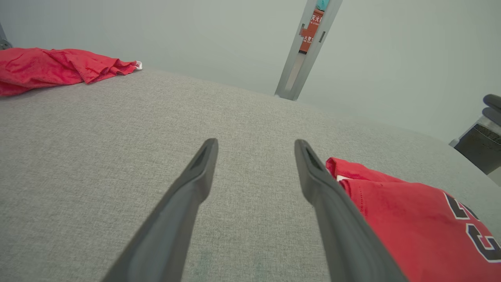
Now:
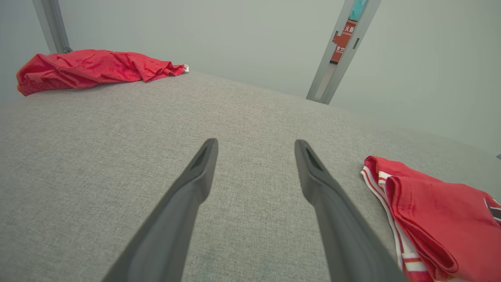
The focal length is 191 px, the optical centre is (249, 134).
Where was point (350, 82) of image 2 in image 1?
[317, 75]
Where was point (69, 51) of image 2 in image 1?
[6, 45]
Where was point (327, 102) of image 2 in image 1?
[296, 96]
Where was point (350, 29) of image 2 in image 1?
[318, 18]
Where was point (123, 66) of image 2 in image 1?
[60, 66]
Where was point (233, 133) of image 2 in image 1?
[187, 142]
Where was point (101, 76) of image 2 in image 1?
[31, 80]
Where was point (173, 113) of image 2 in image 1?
[118, 121]
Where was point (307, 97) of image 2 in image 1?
[277, 91]
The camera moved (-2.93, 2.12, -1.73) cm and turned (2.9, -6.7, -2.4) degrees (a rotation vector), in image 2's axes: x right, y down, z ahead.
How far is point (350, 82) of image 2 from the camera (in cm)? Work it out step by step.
Match in image 1: (317, 75)
Lens distortion: small
With the camera's turn undone = (317, 75) rotated by (-2.9, 6.7, 2.4) degrees = (345, 86)
Parallax in x = 345 - 350 = -5 px, too small to triangulate
Depth by eye ≈ 70.3 cm
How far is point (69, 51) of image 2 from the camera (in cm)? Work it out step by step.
Match in image 1: (6, 45)
Lens distortion: too large to triangulate
Depth by eye ≈ 71.8 cm
